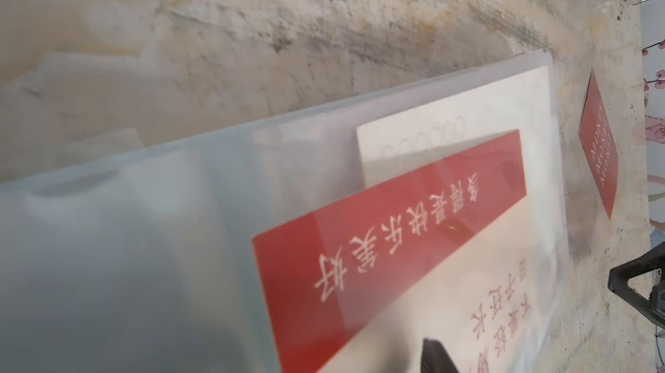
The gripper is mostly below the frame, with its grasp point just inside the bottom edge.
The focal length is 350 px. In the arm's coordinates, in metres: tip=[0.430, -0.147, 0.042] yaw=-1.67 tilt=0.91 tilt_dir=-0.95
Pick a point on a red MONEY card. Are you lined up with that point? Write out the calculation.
Red MONEY card: at (593, 130)
Spot straight below the gripper: (372, 363)
Gap right in the image ~ 0.359 m
Gap up in the image ~ 0.106 m
Image right, in the arm's axes = (cos(yaw), sin(yaw)) = (cos(-1.67), sin(-1.67)) = (-0.099, -0.995)
Image up, in the arm's axes = (-sin(yaw), cos(yaw)) = (0.995, -0.099)
Move = gap right * image right + gap up * image up = 0.359 * (-0.099, -0.995) + 0.106 * (0.995, -0.099) = (0.070, -0.368) m
Goal = tip + move = (0.430, -0.147) + (0.070, -0.368) = (0.500, -0.515) m
Length of the move = sqrt(0.070**2 + (-0.368)**2) = 0.375 m
Lined up (within 0.02 m)? 0.375 >= 0.02, so no
